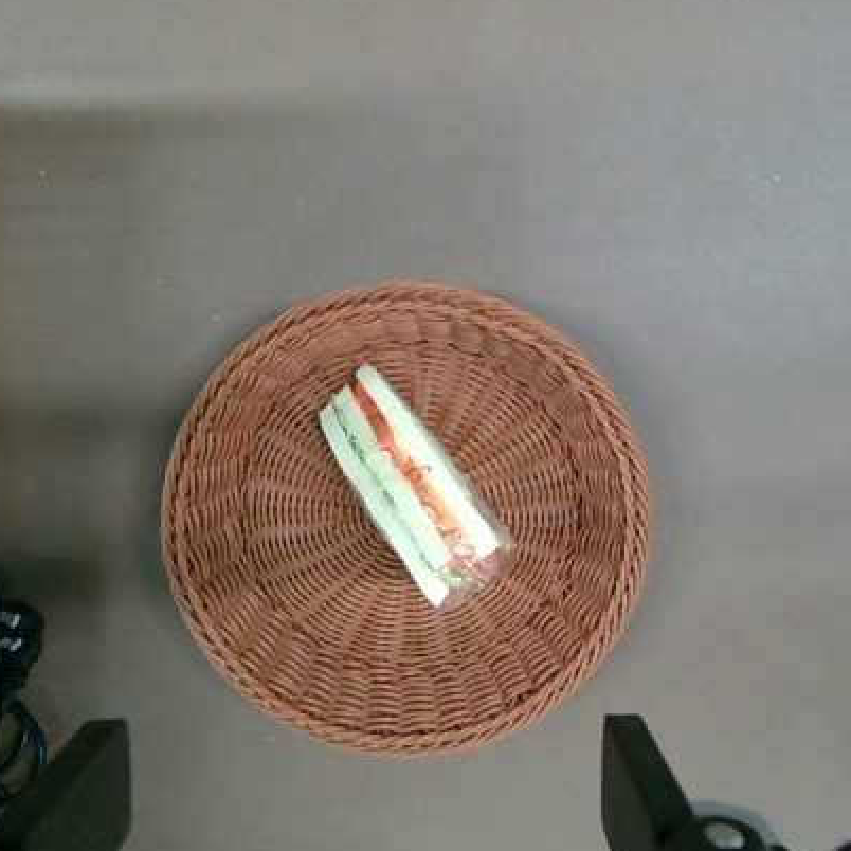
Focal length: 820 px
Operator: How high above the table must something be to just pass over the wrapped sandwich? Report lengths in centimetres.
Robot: 12.9 centimeters
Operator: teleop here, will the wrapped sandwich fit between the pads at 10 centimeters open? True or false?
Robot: True
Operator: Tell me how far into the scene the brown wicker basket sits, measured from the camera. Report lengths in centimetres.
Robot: 53.2 centimeters
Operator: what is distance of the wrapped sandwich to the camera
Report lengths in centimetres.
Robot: 44.6 centimeters
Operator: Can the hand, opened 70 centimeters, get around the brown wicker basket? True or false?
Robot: True
